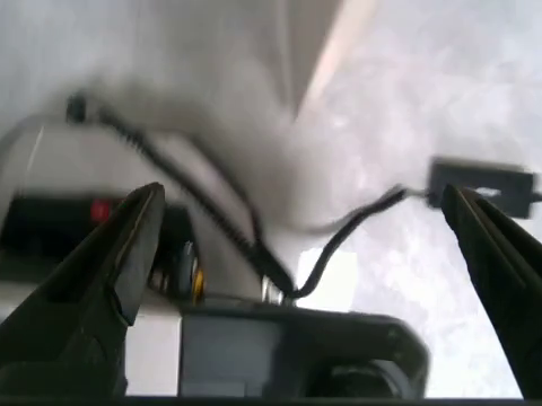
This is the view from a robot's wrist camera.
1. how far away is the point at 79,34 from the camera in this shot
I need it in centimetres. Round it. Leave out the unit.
78
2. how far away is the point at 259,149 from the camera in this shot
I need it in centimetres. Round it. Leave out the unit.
79
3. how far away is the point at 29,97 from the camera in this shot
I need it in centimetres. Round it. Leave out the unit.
78
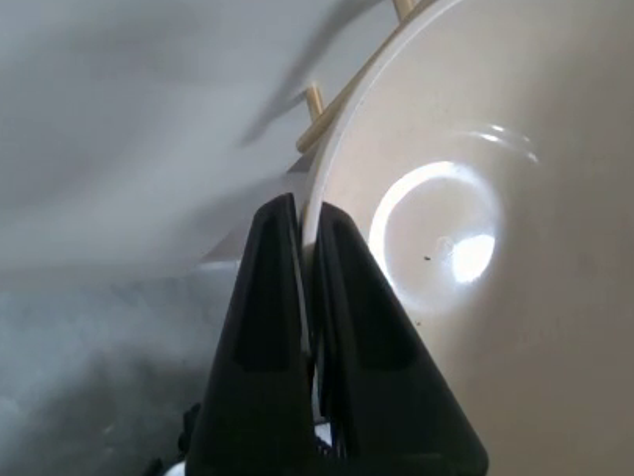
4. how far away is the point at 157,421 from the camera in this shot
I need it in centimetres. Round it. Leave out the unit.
77
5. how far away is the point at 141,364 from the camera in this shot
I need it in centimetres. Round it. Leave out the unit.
78
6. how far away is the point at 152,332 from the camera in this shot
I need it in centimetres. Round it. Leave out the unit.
81
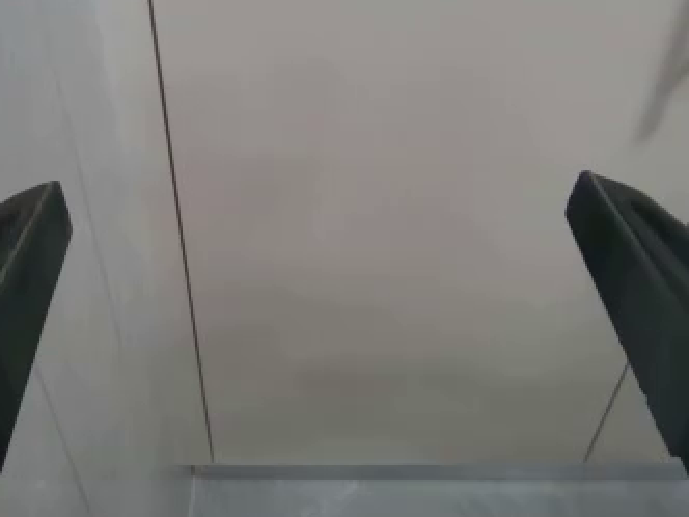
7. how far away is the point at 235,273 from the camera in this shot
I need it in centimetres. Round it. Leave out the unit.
64
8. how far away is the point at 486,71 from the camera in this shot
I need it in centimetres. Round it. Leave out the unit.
53
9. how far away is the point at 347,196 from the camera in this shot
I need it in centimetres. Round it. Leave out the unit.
59
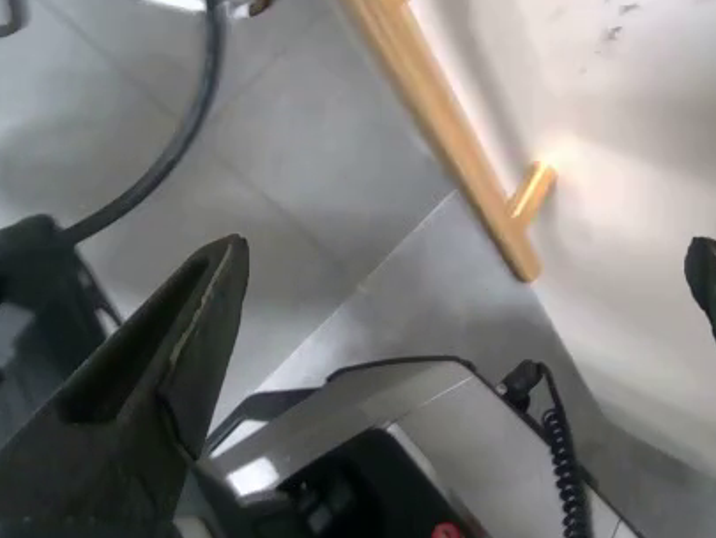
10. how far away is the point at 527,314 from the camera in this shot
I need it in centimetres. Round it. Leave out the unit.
82
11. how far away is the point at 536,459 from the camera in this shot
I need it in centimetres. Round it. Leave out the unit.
52
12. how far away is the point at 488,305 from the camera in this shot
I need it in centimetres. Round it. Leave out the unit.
86
